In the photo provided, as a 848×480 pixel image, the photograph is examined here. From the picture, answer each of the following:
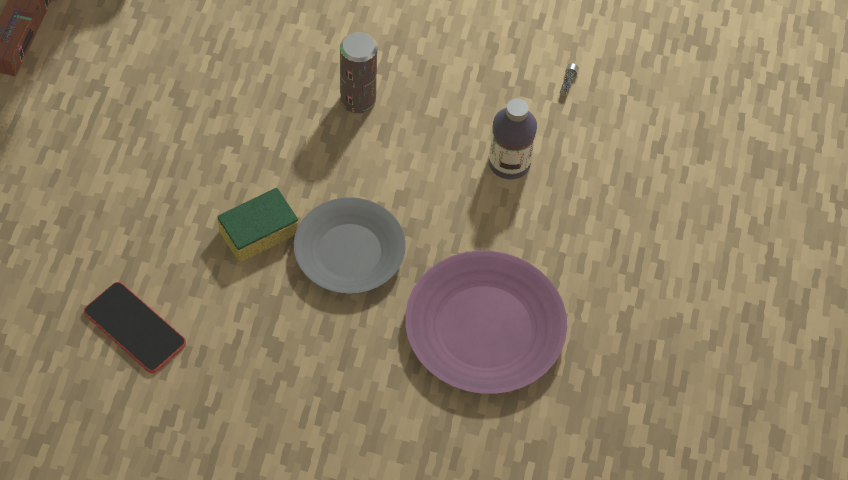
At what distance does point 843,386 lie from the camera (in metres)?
2.29

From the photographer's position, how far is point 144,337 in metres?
2.28

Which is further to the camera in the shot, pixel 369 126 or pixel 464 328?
pixel 369 126

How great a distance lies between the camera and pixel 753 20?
261.4 cm

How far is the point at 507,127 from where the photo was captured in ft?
7.74

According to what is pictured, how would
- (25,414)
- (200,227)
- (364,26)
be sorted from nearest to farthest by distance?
(25,414)
(200,227)
(364,26)

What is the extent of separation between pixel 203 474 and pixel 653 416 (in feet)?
1.97

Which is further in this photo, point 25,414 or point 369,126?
point 369,126

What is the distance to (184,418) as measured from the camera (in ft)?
7.32

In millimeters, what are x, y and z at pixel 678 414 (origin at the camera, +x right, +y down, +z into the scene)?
(341, 234, 2261)

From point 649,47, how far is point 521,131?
0.34 meters

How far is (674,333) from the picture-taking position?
7.626ft

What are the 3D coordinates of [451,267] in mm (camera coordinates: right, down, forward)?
(38, 38, 2345)

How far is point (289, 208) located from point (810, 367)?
2.463 feet

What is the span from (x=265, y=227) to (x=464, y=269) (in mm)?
282

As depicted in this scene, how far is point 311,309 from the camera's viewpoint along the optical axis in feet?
7.62

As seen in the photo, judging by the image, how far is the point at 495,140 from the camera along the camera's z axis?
2.39m
